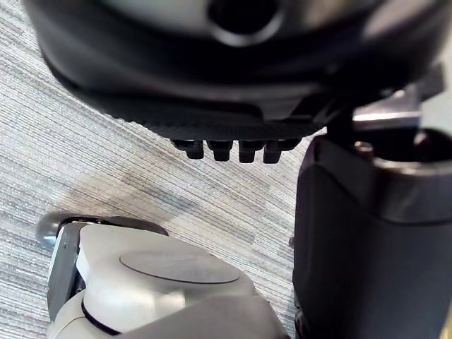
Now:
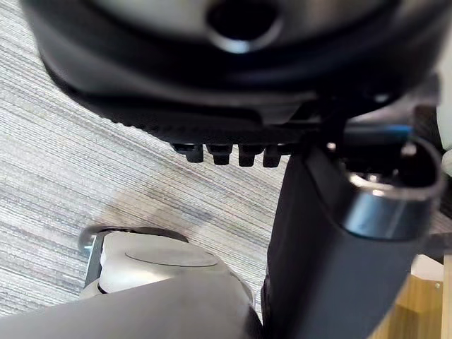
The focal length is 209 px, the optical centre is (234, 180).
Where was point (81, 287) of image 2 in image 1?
[39, 285]
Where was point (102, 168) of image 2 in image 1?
[68, 145]
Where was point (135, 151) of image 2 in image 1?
[110, 128]
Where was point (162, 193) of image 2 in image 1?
[140, 179]
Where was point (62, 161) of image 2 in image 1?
[18, 133]
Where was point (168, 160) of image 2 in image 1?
[148, 142]
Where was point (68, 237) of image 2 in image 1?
[24, 225]
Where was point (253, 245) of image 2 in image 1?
[237, 239]
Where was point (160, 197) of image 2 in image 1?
[137, 183]
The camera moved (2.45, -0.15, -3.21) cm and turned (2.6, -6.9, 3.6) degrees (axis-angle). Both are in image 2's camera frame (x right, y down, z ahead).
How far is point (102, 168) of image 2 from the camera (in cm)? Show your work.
In image 1: (68, 145)
Lens distortion: small
With the camera's turn undone = (68, 145) rotated by (-2.6, 6.9, -3.6) degrees = (105, 166)
Disparity in x = 105 - 102 = 3 px, too small to triangulate
Estimated depth: about 39.9 cm
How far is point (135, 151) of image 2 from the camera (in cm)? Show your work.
In image 1: (110, 128)
Lens distortion: small
With the camera's turn undone = (110, 128) rotated by (-2.6, 6.9, -3.6) degrees = (140, 147)
Disparity in x = 140 - 135 = 5 px, too small to triangulate
Estimated depth: about 42.4 cm
